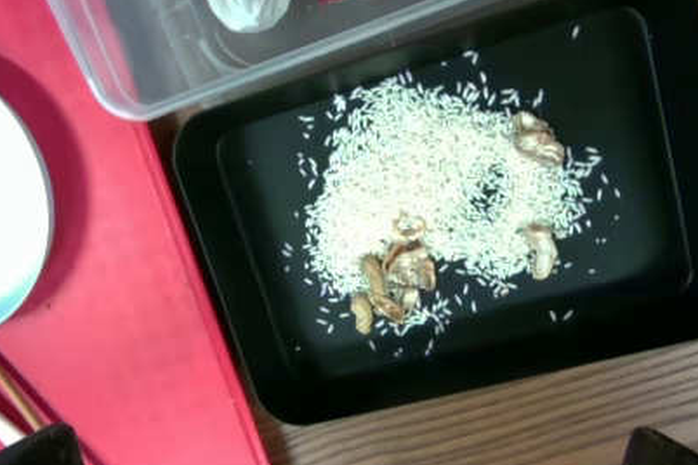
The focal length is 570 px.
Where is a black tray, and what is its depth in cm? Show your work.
Location: (624, 75)
Endpoints: (418, 42), (527, 375)
Size in pixels = sqrt((527 - 418)^2 + (375 - 42)^2) = 350 px
Real size: about 19.7 cm
Distance = focal length * real size / size in pixels = 570 * 19.7 / 350 = 32.1 cm
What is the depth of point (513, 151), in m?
0.314
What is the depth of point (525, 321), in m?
0.336
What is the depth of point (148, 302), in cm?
36.3
